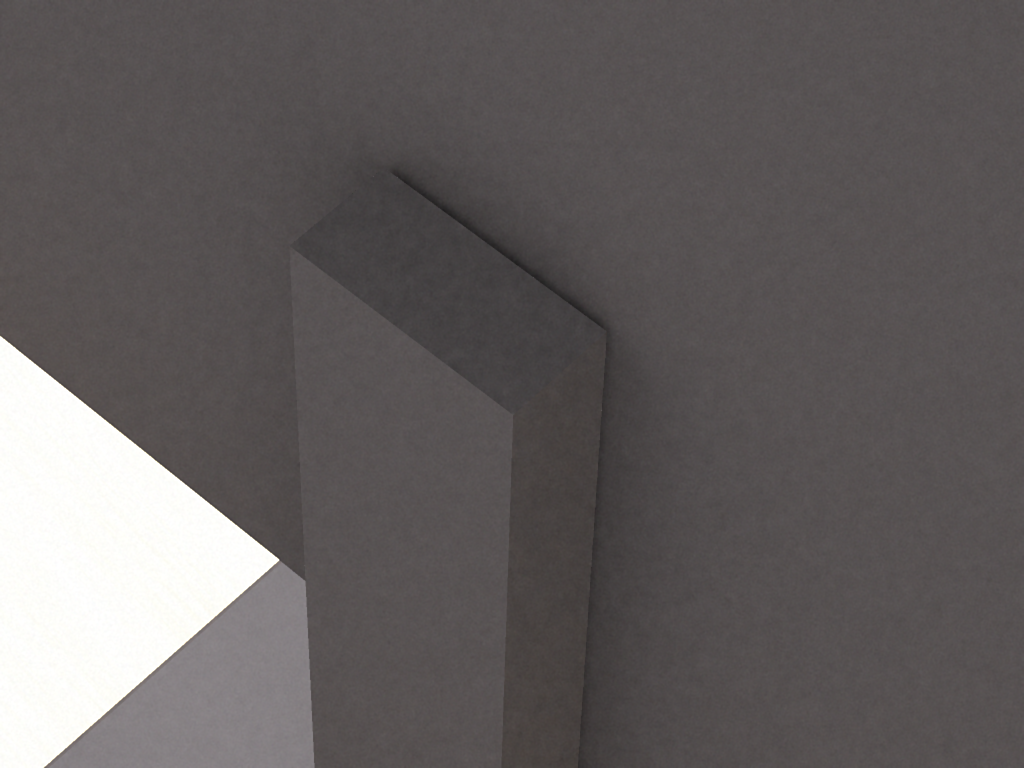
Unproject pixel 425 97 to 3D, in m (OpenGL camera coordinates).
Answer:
(-0.015, 0.051, -0.669)

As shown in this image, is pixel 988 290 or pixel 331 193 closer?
pixel 988 290

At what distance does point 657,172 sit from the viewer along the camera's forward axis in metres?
0.630

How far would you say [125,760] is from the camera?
0.929 metres

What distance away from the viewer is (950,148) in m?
0.566

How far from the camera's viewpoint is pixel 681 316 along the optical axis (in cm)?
65.4

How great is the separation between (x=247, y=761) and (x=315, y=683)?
0.128 meters

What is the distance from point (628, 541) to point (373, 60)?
0.364ft

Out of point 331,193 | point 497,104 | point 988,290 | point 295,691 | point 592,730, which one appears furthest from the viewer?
point 295,691

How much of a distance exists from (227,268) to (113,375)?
0.286 feet

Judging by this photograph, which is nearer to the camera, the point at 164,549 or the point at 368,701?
the point at 368,701

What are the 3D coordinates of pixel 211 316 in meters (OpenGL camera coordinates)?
(-0.063, 0.014, -0.793)

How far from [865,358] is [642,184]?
0.162 feet

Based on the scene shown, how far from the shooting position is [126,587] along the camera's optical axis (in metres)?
0.970

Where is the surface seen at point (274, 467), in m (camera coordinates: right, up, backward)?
(-0.052, -0.018, -0.819)

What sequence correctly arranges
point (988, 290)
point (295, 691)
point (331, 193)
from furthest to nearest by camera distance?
point (295, 691) → point (331, 193) → point (988, 290)

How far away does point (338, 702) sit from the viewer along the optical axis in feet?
2.638

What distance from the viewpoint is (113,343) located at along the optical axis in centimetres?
83.9

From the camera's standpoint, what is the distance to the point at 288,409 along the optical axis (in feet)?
2.608

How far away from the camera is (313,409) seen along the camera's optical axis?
720 mm

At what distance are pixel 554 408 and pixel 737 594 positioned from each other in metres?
0.057

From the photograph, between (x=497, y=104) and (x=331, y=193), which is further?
(x=331, y=193)

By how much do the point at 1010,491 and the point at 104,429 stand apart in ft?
1.406
